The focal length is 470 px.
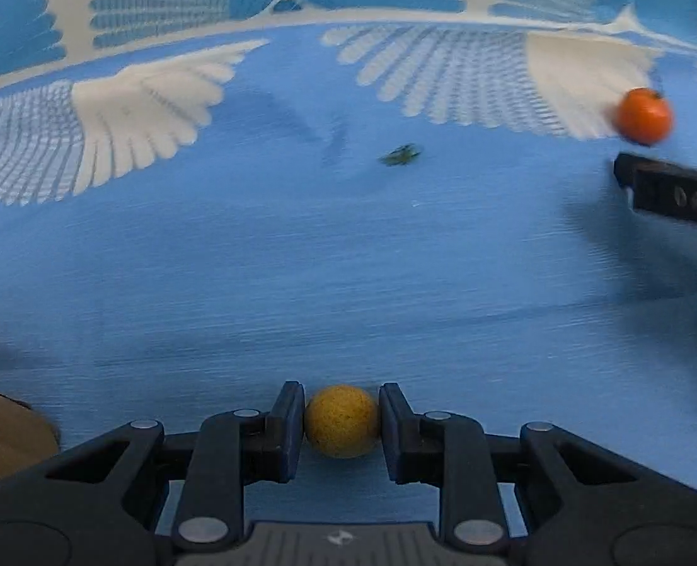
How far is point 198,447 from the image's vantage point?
85mm

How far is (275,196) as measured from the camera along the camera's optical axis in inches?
8.73

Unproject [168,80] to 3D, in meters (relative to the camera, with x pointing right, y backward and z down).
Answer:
(-0.112, -0.259, -0.126)

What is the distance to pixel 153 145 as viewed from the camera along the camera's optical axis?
9.48 inches

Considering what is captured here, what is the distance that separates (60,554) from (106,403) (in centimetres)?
14.3

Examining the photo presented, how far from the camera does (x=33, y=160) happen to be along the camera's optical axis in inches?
9.62

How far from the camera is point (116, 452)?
0.277 feet

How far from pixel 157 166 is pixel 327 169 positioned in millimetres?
93

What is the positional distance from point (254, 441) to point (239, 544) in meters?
0.042

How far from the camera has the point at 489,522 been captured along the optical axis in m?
0.062

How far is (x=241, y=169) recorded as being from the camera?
0.230 m

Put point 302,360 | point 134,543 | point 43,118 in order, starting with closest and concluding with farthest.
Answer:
1. point 134,543
2. point 302,360
3. point 43,118

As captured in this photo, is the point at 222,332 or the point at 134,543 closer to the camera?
the point at 134,543

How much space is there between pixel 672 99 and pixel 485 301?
0.792 ft

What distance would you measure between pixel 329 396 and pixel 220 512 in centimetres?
7.6

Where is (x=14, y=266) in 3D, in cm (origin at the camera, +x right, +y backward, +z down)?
(-18.3, -21.0, -0.9)

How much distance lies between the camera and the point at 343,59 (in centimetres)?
26.3

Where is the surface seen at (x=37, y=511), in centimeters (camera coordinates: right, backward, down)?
(-4.9, -5.5, 3.6)

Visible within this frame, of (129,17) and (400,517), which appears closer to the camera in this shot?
(400,517)

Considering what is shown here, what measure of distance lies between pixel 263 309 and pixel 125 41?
0.769ft

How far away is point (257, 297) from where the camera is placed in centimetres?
19.7

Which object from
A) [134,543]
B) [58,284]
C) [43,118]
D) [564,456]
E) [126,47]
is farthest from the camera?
[126,47]

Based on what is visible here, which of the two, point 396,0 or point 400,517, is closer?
point 400,517
